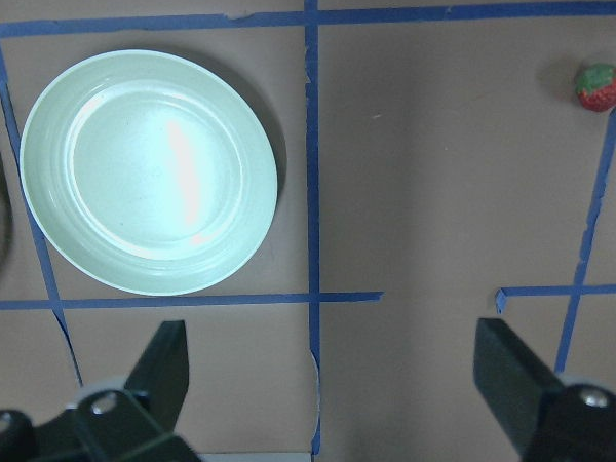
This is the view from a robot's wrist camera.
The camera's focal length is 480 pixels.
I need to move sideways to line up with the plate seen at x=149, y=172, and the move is 0.13 m to the left.
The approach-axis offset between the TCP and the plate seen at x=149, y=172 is 0.23 m.
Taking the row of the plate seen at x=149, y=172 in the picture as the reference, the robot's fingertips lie below it.
